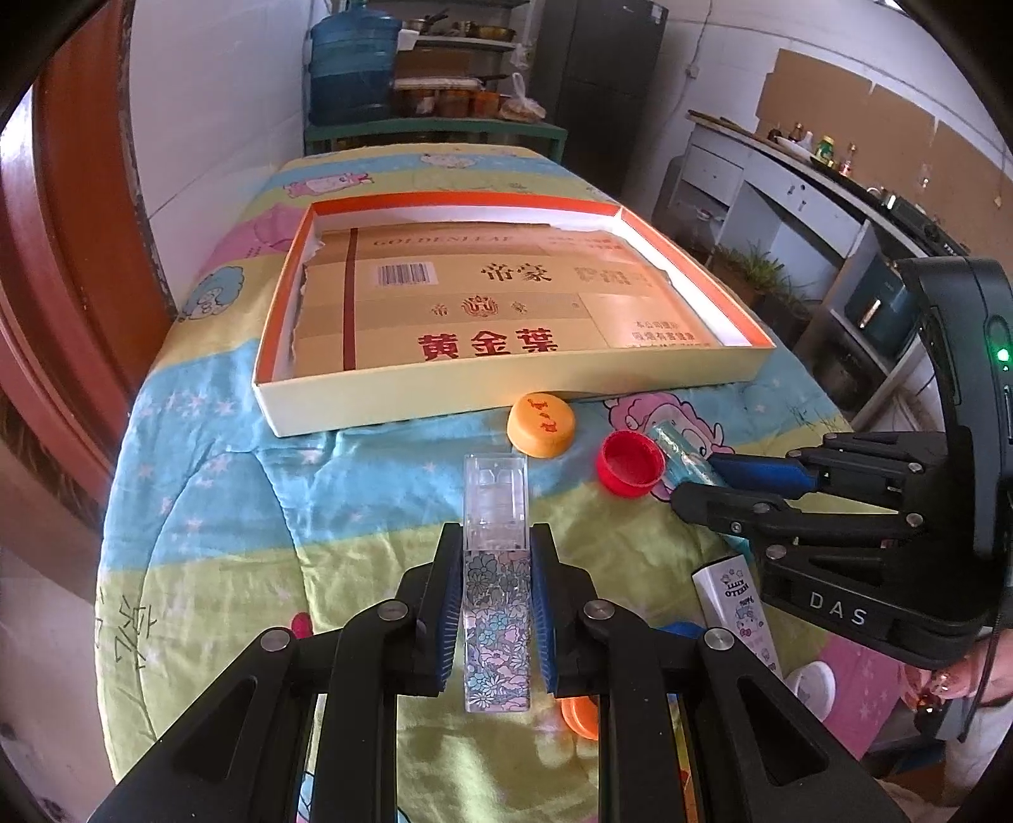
[request] If an object at the centre and the white Hello Kitty tube were listed from right to left, would the white Hello Kitty tube be listed before or after the centre object?
[a] after
[b] before
[reply] [b] before
[request] If the image is rotated 180 degrees, which side of the white Hello Kitty tube does the orange cap @ (x=540, y=423) end up on: right or left?
[a] left
[b] right
[reply] [b] right
